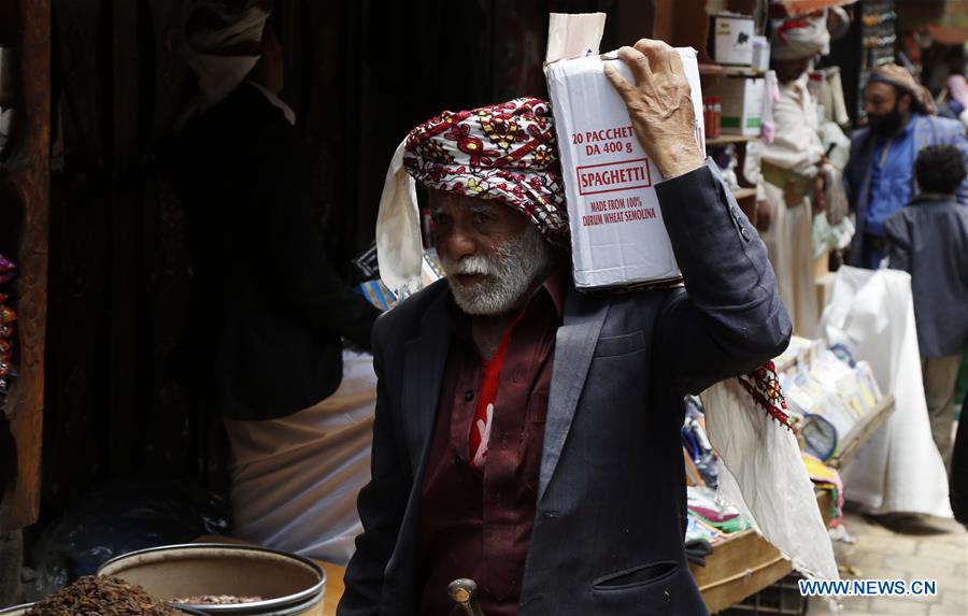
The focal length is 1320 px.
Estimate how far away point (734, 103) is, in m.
6.51
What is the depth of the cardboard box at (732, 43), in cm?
601.6
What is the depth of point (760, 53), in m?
6.64
